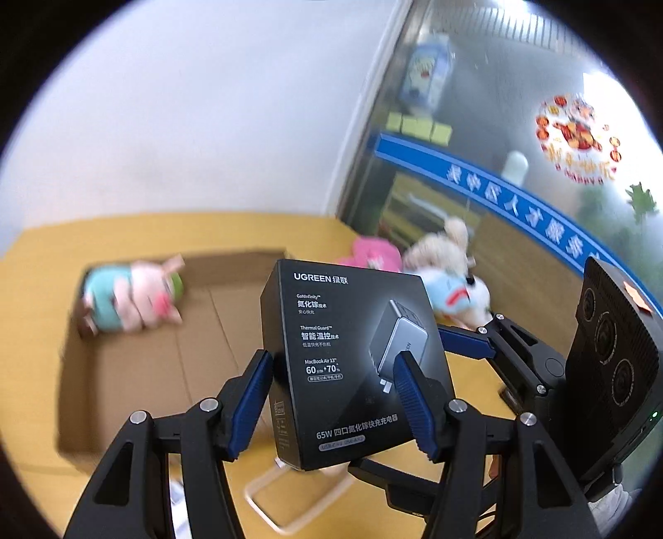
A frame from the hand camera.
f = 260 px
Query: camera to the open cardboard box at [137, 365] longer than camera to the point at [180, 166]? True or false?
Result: false
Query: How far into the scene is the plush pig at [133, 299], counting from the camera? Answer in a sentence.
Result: The distance from the camera to the plush pig at [133, 299] is 0.301 m.
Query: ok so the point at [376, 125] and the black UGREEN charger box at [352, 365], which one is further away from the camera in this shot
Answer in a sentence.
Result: Checking the point at [376, 125] against the black UGREEN charger box at [352, 365], the farther from the camera turns out to be the point at [376, 125].
